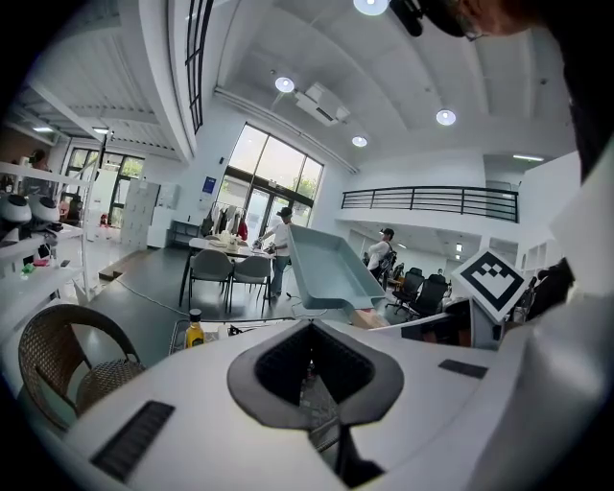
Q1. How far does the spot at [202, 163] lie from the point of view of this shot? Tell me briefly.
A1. In this image, the depth of the spot at [202, 163] is roughly 10.8ft.

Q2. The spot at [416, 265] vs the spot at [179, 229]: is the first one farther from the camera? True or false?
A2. True

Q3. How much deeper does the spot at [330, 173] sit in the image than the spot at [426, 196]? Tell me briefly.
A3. Relative to the spot at [426, 196], the spot at [330, 173] is further back by 6.9ft.

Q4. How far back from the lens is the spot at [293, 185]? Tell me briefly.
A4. The camera is separated from the spot at [293, 185] by 17.0ft.

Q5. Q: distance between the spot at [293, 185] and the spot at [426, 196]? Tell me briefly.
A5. The distance from the spot at [293, 185] to the spot at [426, 196] is 14.8ft.

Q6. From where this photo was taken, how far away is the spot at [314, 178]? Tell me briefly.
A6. Relative to the camera, the spot at [314, 178] sits at a depth of 18.3ft.

